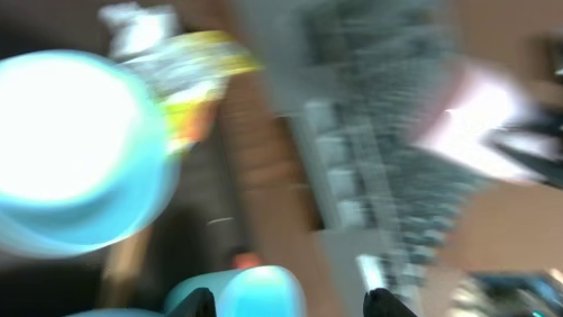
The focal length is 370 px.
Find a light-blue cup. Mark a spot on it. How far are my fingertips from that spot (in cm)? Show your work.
Where the fingertips would meet: at (288, 307), depth ≈ 9.5 cm
Light-blue cup: at (41, 227), depth ≈ 22.0 cm
Ahead = object depth - fingertip depth = 22.0 - 9.5 = 12.5 cm
Right of the fingertips ≈ -15.2 cm
Down from the fingertips ≈ -0.4 cm
Distance = √(ahead² + right² + down²) = √(12.5² + (-15.2)² + (-0.4)²) = 19.7 cm
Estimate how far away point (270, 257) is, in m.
0.40
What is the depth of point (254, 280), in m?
0.28
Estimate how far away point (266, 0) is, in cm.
39.0
